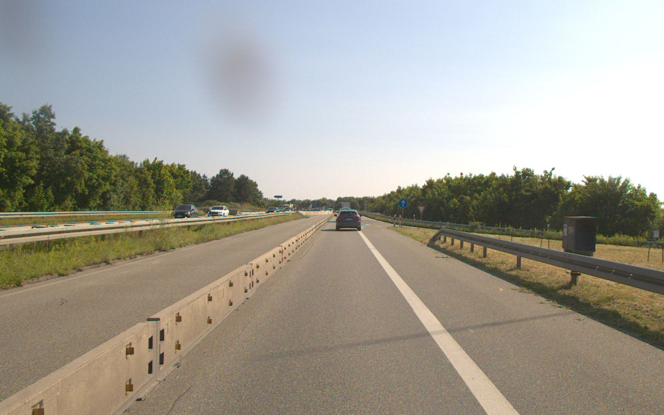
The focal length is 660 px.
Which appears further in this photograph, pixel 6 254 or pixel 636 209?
pixel 636 209

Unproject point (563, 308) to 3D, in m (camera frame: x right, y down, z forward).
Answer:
(3.69, 1.53, 10.32)

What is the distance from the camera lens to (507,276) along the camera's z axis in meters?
15.2

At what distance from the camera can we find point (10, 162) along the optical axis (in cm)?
5059

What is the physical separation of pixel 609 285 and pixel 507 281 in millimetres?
2157

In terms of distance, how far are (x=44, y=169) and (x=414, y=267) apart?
5331 cm

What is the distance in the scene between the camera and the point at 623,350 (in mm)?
7224

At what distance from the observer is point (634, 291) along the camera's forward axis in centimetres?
1179

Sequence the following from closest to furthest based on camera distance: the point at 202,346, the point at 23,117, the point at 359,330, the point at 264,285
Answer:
1. the point at 202,346
2. the point at 359,330
3. the point at 264,285
4. the point at 23,117

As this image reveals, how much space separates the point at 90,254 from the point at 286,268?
16.4 ft

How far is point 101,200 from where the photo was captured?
237ft

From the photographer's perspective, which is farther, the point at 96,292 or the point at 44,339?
the point at 96,292

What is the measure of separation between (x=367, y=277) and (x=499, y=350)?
7839mm

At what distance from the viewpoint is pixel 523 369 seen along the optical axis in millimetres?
6303

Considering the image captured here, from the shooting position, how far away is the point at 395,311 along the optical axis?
10.0 metres

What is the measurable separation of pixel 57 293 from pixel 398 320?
21.3ft

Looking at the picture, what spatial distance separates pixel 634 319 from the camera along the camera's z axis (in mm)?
8917

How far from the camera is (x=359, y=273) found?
1564cm

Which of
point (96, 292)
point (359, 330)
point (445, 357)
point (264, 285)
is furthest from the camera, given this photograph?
point (264, 285)

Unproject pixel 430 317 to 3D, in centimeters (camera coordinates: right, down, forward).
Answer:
(140, 149, 930)

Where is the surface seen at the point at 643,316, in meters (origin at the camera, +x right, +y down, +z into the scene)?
(4.32, 1.44, 8.95)

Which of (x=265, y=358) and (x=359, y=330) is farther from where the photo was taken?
(x=359, y=330)

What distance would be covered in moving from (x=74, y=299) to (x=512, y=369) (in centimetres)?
769
